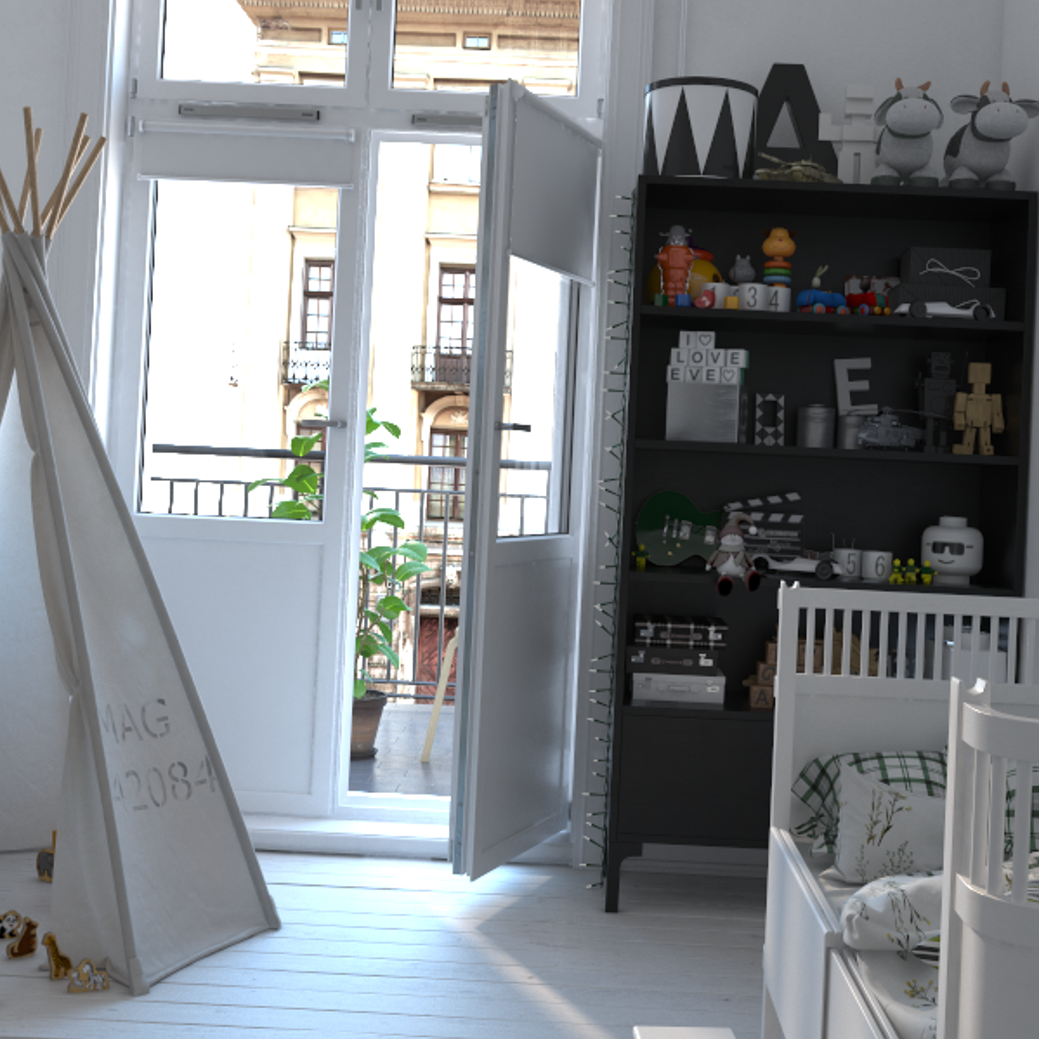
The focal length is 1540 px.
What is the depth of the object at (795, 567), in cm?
360.0
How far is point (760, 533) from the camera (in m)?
3.728
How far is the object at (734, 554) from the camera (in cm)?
348.6
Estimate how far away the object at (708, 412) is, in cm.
360.5
